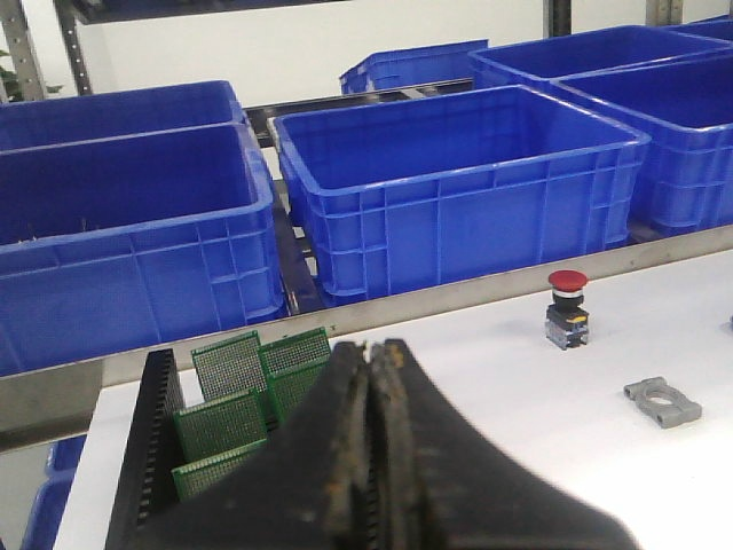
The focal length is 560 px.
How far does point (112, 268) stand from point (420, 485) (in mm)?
528

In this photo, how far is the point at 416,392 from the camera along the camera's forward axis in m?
0.091

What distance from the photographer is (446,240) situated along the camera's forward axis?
63.6 centimetres

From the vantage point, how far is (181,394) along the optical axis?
47.0 centimetres

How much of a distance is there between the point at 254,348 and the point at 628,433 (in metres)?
0.314

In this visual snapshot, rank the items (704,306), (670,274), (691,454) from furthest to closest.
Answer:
(670,274) → (704,306) → (691,454)

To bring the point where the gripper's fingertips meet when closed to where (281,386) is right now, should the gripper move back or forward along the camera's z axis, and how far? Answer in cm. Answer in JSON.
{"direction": "forward", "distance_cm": 30.0}

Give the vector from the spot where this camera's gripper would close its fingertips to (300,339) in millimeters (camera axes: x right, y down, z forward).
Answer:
(-53, 38, 338)

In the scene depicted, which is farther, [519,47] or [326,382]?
[519,47]

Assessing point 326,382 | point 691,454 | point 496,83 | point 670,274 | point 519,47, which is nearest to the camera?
point 326,382

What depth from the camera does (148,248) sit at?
53.3 centimetres

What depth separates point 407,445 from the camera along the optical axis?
76 millimetres

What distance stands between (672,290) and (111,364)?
0.620 metres

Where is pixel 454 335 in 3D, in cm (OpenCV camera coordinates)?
(9.5, 9.1, 61.7)

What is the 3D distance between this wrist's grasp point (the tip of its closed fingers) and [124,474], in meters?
0.280

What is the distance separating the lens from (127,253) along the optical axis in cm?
53.0

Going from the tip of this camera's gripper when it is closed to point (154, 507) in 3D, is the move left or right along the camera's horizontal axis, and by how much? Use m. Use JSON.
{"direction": "left", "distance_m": 0.118}

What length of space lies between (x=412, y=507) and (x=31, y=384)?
23.35 inches

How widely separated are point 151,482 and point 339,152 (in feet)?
1.914

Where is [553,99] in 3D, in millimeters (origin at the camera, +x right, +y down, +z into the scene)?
(269, -220, 820)

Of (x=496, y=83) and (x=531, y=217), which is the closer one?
(x=531, y=217)

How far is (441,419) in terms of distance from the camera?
0.270ft

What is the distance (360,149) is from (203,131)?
8.79 inches

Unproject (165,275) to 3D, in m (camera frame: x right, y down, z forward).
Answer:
(-0.196, 0.023, 0.552)

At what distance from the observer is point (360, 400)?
89 mm

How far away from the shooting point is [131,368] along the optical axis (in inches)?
22.67

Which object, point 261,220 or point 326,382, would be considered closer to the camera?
point 326,382
